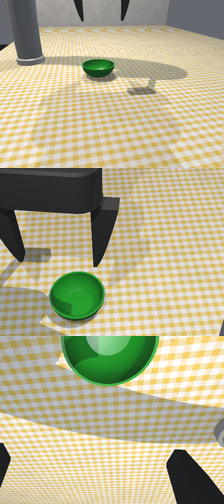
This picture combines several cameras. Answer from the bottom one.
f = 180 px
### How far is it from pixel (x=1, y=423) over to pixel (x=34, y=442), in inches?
2.6 inches

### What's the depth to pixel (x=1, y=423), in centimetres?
28.8 centimetres

